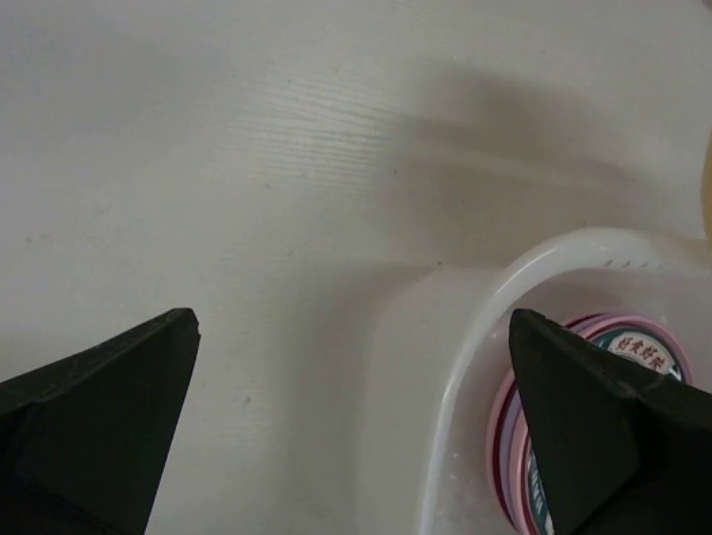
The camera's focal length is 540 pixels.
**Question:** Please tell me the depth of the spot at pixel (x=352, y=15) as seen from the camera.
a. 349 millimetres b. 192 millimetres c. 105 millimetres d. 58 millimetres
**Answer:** a

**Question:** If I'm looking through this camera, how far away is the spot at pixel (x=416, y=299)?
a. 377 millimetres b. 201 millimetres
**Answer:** a

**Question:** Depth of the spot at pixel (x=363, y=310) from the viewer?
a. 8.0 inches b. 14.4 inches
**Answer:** b

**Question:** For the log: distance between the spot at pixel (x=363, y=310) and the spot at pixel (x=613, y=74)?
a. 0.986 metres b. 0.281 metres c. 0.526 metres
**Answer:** b

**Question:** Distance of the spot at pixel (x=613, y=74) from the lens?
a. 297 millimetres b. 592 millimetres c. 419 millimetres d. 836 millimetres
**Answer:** c

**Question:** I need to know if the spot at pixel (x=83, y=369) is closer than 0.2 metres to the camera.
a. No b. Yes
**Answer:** b

